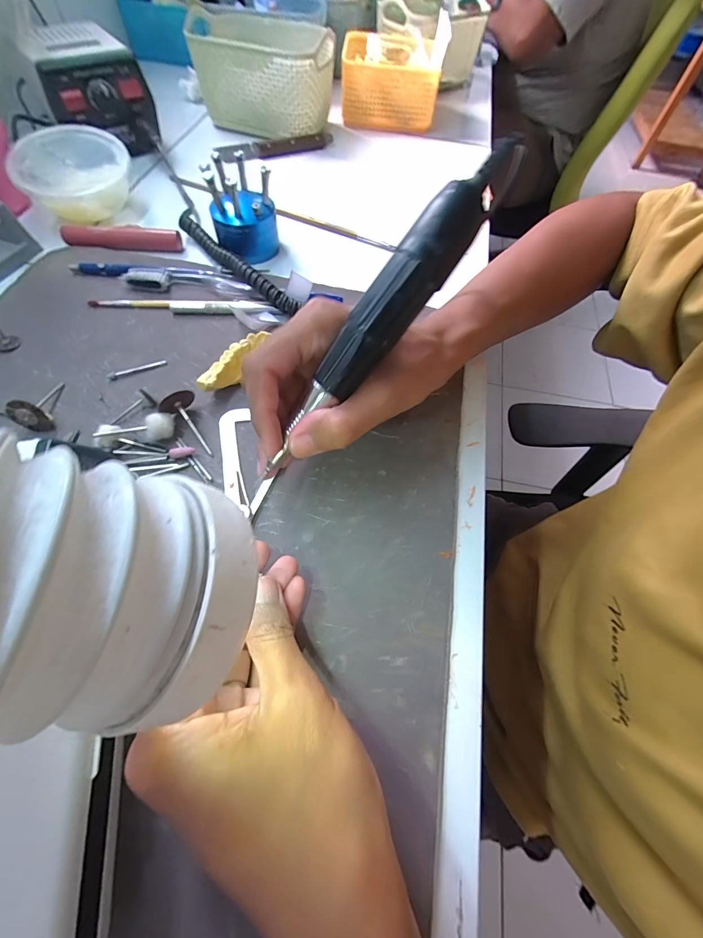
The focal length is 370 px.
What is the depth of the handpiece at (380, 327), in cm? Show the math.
Endpoints: (509, 139), (274, 471)
True span ≈ 19.4 cm
Span in the image = √((509 − 274)² + (471 − 139)²) = 407 px
Depth = focal length × true span ÷ span in the image = 370 × 19.4 ÷ 407 = 17.6 cm
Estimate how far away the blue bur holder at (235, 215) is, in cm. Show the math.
Endpoints: (238, 152), (254, 265)
True span ≈ 10.5 cm
Span in the image = √((254 − 238)² + (265 − 152)²) = 114 px
Depth = focal length × true span ÷ span in the image = 370 × 10.5 ÷ 114 = 34.1 cm
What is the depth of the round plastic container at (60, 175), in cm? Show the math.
Endpoints: (6, 170), (130, 170)
True span ≈ 12.5 cm
Span in the image = 130 − 6 = 124 px
Depth = focal length × true span ÷ span in the image = 370 × 12.5 ÷ 124 = 37.3 cm
